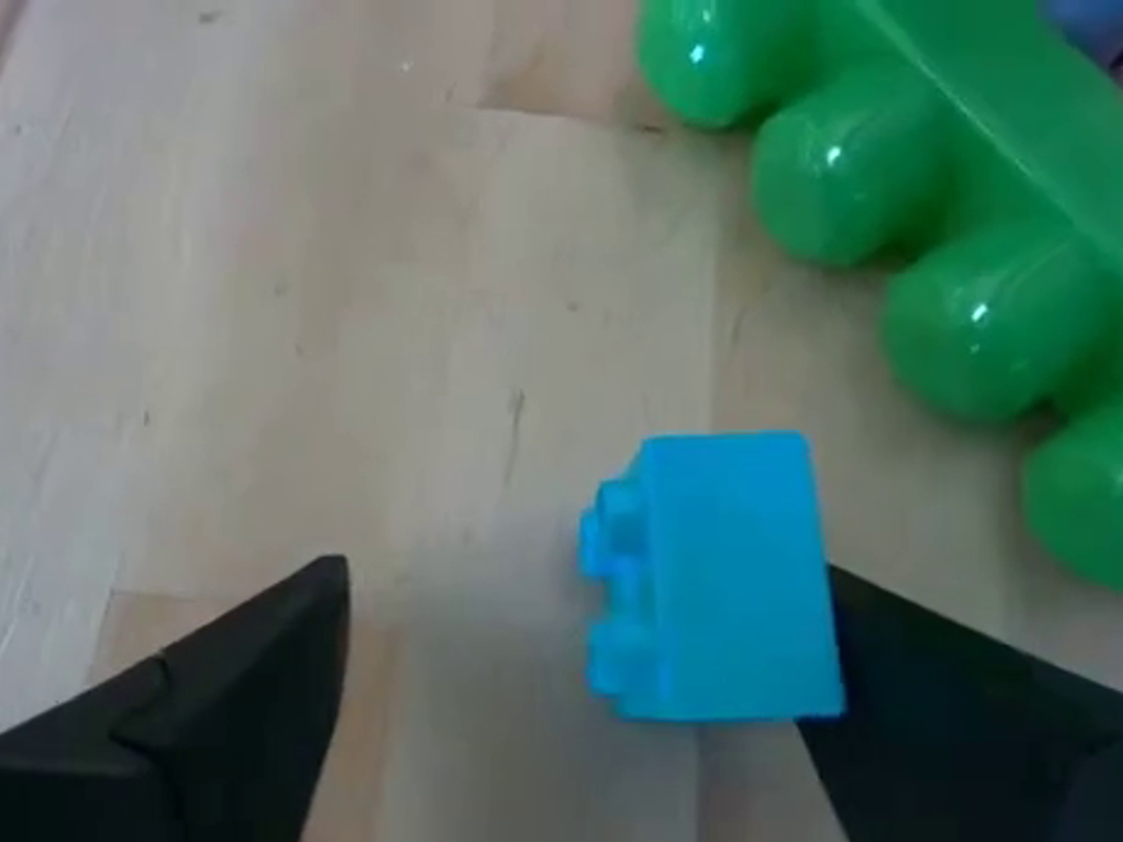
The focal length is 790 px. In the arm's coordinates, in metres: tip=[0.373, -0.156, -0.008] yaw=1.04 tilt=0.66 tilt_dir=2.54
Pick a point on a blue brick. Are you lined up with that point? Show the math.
Blue brick: pixel (716, 582)
Where the gripper would land if lowered straight down: (568, 584)
Gap right in the image ≈ 0.012 m
Gap up in the image ≈ -0.003 m
Image right, in the arm's axes = (cos(yaw), sin(yaw)) = (cos(1.04), sin(1.04)) = (0.506, 0.862)
Image up, in the arm's axes = (-sin(yaw), cos(yaw)) = (-0.862, 0.506)
Move = gap right × image right + gap up × image up = 0.012 × (0.506, 0.862) + (-0.003) × (-0.862, 0.506) = (0.009, 0.009) m
New position = tip + move = (0.373, -0.156) + (0.009, 0.009) = (0.382, -0.147) m
Distance to move = √(0.009² + 0.009²) = 0.013 m
Lined up (within 0.02 m)? 0.013 < 0.02, so yes
